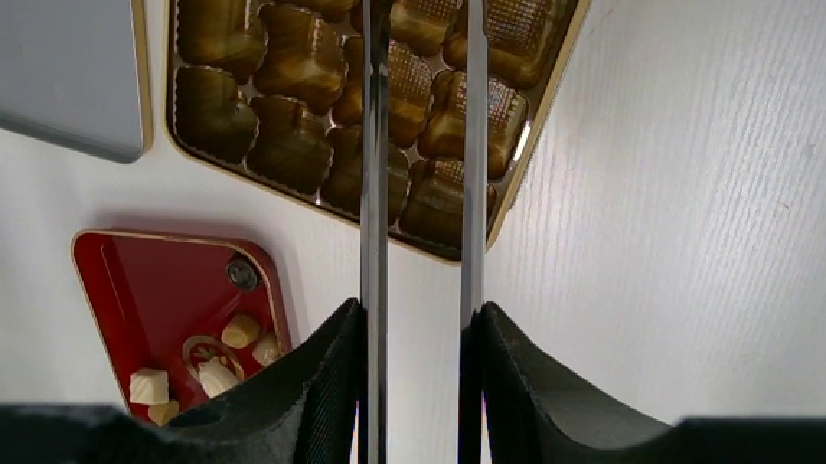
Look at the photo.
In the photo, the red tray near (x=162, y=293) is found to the left of the gripper.
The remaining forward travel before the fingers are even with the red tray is 15.8 cm.
